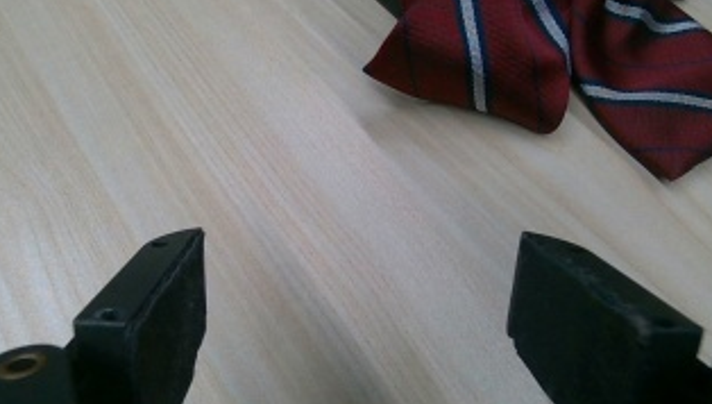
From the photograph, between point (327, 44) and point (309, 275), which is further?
point (327, 44)

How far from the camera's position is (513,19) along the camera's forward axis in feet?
0.510

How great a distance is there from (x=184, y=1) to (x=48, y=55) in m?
0.056

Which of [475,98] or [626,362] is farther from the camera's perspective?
[475,98]

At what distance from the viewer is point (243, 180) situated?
161 millimetres

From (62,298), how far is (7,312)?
16 mm

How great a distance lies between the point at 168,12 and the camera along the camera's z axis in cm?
19.0

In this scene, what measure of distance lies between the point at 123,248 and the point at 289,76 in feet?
0.274

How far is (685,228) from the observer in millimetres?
165

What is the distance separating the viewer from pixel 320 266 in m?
0.151

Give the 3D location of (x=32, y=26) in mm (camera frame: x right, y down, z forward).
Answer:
(-126, -69, 183)

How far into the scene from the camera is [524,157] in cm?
17.2

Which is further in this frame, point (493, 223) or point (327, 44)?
point (327, 44)

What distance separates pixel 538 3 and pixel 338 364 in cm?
13.2

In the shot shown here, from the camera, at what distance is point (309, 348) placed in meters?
0.140

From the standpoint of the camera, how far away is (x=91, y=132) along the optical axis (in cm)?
16.5

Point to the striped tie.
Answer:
(568, 30)

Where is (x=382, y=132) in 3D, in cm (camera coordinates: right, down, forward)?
(0.8, -2.4, 17.2)
